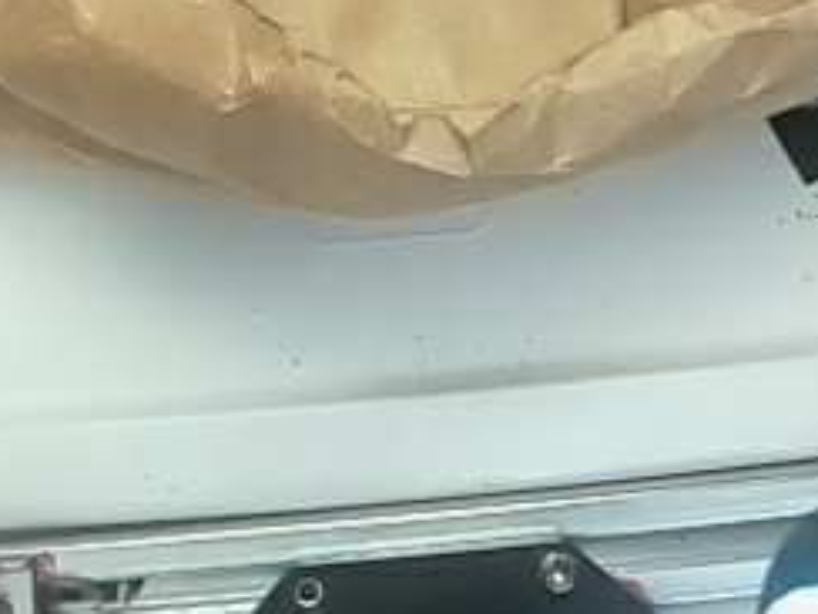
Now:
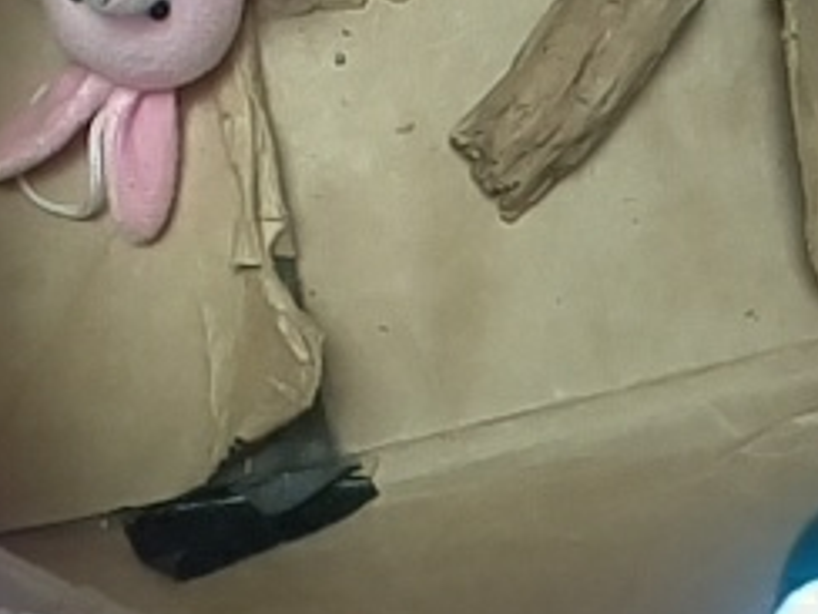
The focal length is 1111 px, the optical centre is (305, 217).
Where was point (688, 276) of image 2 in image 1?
[535, 26]
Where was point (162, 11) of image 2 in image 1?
out of view
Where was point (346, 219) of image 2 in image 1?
out of view
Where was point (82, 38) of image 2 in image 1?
out of view
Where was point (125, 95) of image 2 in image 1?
out of view
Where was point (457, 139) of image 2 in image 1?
out of view
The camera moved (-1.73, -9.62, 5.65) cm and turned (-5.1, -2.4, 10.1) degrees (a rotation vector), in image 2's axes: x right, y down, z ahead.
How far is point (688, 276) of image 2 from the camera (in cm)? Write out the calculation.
In image 1: (535, 26)
Lens distortion: small
Without the rotation = (535, 26) rotated by (5.1, 2.4, -10.1) degrees = (542, -122)
Parallax in y = -122 - 276 = -398 px
Pixels from centre = -122 - 217 = -339 px
Depth = (focal length * move down - pixels from centre * move ahead) / parallax = (1111 * (-9.62) - (-339) * 5.65) / (-398) = (-10687.82 - (-1915.35)) / (-398) = -8772.47 / (-398) = 22.0 cm
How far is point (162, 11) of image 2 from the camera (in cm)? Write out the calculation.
In image 1: out of view, so can't triangulate
Estimated depth ≈ 19.5 cm
